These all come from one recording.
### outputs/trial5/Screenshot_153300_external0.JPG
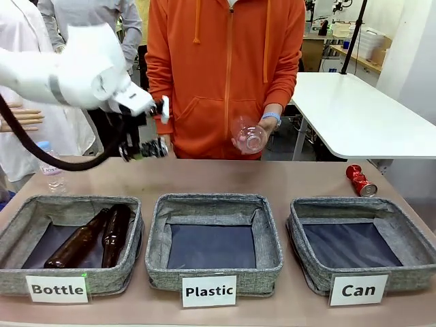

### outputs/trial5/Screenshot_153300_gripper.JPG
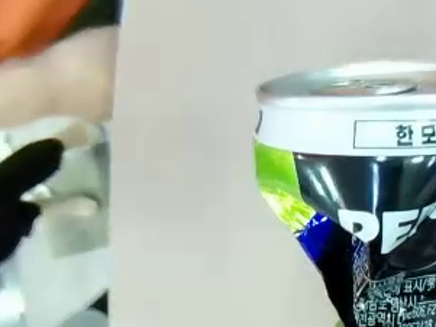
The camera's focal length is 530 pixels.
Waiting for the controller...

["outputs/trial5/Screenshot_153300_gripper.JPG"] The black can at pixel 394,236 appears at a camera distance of 84 mm.
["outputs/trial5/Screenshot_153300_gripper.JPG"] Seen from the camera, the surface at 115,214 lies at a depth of 369 mm.
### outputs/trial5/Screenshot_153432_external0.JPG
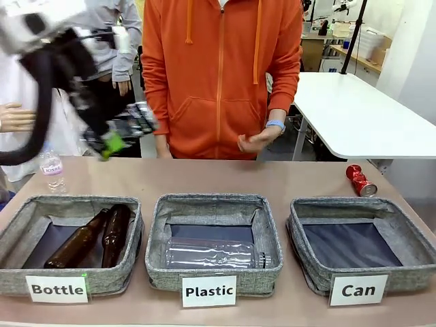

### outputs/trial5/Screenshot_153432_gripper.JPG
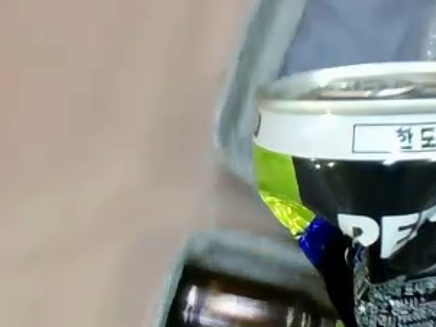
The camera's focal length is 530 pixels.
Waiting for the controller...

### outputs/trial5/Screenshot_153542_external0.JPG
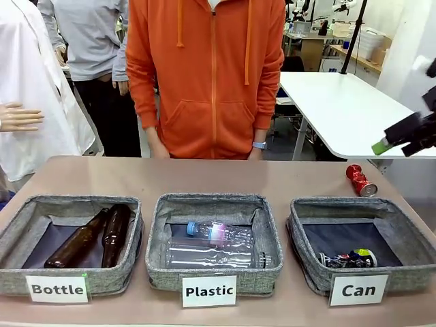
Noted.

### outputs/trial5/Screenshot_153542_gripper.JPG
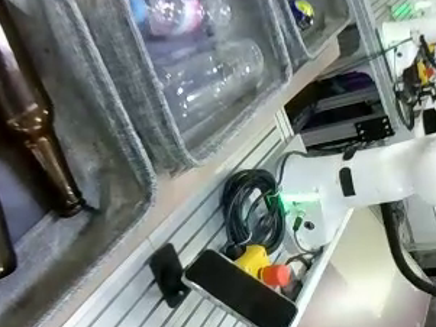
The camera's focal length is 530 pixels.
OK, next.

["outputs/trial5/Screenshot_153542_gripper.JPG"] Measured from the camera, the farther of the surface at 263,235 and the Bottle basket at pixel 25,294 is the surface at 263,235.
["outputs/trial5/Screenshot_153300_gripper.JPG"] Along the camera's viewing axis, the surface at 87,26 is 393 mm out.
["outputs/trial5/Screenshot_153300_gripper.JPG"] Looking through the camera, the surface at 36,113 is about 395 mm away.
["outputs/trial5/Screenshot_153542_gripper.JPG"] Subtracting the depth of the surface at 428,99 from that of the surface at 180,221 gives -1435 mm.
